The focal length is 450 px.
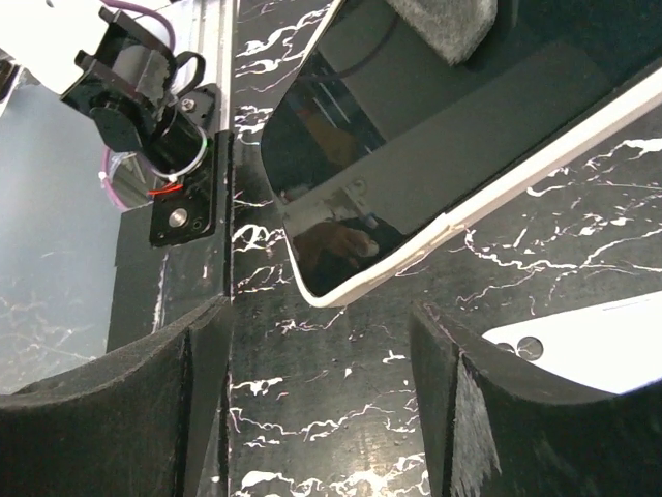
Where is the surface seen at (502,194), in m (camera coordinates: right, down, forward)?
(0.035, -0.011, 0.090)

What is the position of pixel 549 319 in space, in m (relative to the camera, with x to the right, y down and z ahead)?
(0.144, 0.047, 0.291)

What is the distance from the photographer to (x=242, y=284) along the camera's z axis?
389 millimetres

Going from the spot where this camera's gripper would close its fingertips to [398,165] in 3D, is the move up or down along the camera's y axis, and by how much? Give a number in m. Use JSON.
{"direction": "up", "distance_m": 0.040}

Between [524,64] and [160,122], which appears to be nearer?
[524,64]

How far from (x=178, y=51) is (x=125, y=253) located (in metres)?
0.284

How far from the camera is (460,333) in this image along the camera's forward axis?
0.351ft

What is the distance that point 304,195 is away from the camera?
0.146 m

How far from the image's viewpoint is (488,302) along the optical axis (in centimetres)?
31.2

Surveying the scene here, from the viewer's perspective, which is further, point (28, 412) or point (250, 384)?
point (250, 384)

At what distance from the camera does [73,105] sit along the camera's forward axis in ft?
1.194

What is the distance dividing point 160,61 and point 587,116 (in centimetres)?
37.3

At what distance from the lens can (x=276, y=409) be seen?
1.083 feet

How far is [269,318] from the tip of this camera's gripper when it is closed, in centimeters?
22.3

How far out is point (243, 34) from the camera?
544mm

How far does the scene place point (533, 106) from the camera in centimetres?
8.3

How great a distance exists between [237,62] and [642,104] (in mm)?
519

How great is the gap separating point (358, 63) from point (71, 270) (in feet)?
1.471

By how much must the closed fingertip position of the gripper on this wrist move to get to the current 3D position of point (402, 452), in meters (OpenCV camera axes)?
(0.051, 0.114, 0.140)

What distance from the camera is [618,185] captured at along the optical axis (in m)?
0.316

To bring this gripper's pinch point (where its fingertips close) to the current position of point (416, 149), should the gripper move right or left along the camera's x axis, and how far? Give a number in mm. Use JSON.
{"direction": "right", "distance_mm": 25}

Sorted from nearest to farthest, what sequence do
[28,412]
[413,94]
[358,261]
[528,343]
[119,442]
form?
[28,412] < [119,442] < [413,94] < [358,261] < [528,343]

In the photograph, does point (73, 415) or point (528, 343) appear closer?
point (73, 415)

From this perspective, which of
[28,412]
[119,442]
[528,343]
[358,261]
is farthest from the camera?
[528,343]

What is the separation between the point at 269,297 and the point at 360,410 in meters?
0.119

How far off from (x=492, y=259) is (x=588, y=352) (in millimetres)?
87

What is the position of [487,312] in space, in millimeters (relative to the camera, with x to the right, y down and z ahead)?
(109, 44, 309)
